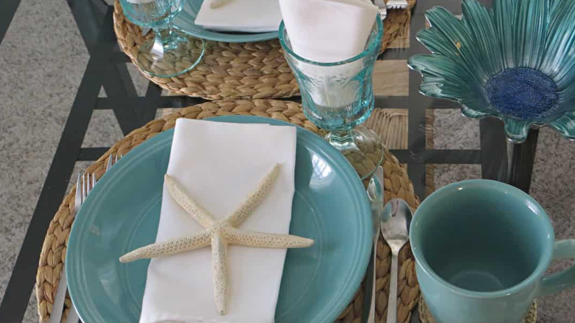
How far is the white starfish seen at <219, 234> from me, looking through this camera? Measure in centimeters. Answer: Somewhere near 101.9cm.
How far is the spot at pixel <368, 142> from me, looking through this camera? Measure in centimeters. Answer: Somewhere near 113.8cm.
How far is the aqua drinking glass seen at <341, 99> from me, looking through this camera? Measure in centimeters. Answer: Somewhere near 104.9cm.
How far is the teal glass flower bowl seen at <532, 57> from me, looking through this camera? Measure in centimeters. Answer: Somewhere near 112.0cm.
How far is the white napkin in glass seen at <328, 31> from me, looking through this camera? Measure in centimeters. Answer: Somewhere near 99.2cm.
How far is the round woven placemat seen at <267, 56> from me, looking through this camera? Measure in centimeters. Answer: Somewhere near 121.9cm.
